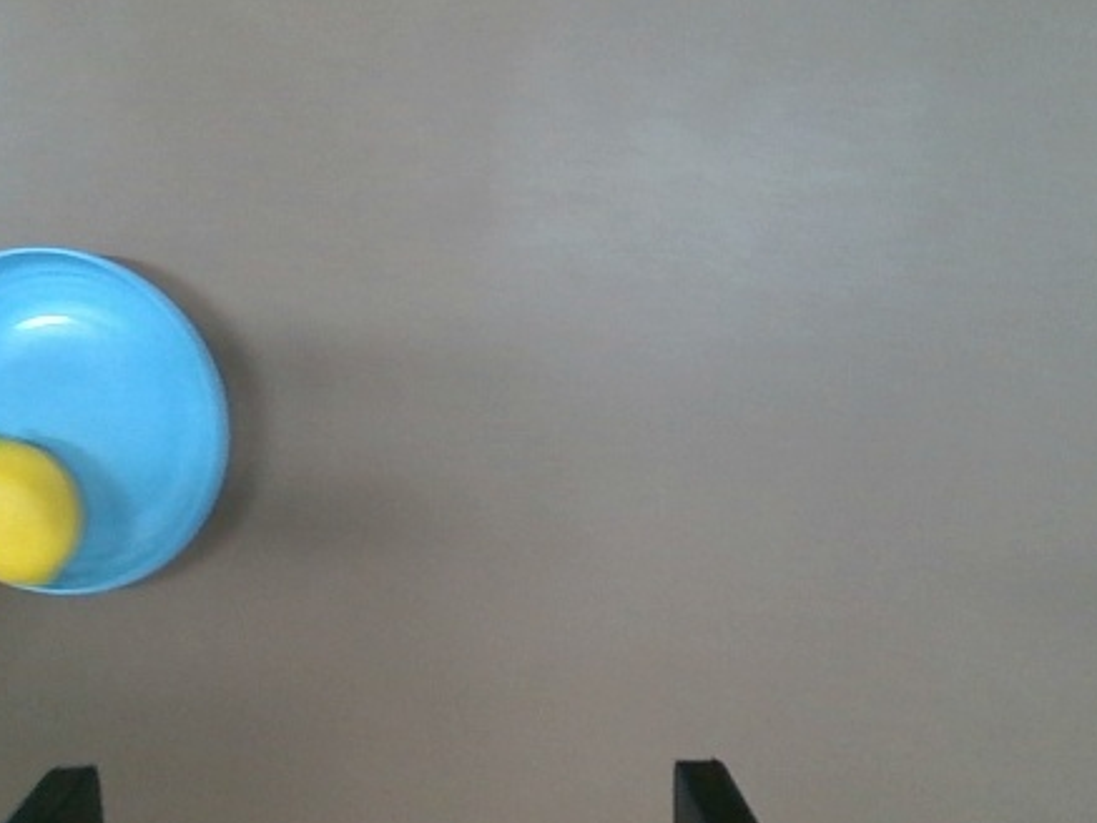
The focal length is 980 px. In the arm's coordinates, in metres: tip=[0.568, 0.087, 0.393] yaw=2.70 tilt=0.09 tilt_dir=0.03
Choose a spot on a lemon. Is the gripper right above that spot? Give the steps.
Lemon: pixel (11, 505)
Going straight down, the gripper lands at: (484, 420)
Gap right in the picture ≈ -0.249 m
Gap up in the picture ≈ -0.036 m
Picture right, in the arm's axes = (cos(yaw), sin(yaw)) = (cos(2.70), sin(2.70)) = (-0.904, 0.427)
Picture up, in the arm's axes = (-sin(yaw), cos(yaw)) = (-0.427, -0.904)
Move = gap right × picture right + gap up × picture up = -0.249 × (-0.904, 0.427) + (-0.036) × (-0.427, -0.904) = (0.240, -0.074) m
Goal = tip + move = (0.568, 0.087) + (0.240, -0.074) = (0.808, 0.013) m
Distance to move = √(0.240² + (-0.074)²) = 0.251 m
Lined up (within 0.02 m)? 0.251 ≥ 0.02, so no
